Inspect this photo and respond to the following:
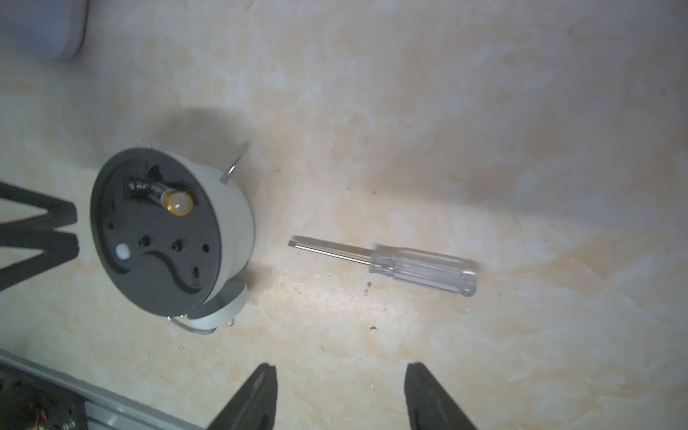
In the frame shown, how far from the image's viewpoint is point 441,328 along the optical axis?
185mm

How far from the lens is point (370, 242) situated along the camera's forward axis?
188 millimetres

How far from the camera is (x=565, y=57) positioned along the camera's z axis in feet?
0.451

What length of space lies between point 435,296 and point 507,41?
6.27 inches

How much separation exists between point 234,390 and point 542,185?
0.322m

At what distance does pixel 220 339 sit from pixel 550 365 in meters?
0.284

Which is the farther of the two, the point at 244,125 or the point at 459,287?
the point at 244,125

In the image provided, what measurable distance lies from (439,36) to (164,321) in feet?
1.155

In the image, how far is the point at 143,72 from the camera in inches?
8.49

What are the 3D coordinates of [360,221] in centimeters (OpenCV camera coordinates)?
(1.6, -0.4, 18.7)

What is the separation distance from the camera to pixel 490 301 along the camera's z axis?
0.172 meters

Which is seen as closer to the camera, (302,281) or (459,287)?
(459,287)

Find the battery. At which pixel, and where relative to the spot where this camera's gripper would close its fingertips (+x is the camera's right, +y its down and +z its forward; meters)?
(167,193), offset (-0.114, -0.071, 0.062)

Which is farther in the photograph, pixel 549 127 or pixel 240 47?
pixel 240 47

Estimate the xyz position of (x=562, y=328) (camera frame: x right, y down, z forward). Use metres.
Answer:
(0.150, 0.064, 0.163)

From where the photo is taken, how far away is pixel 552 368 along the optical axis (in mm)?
169

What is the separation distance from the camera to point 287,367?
0.233 metres

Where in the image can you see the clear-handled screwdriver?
(387, 262)

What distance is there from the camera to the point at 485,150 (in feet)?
0.513
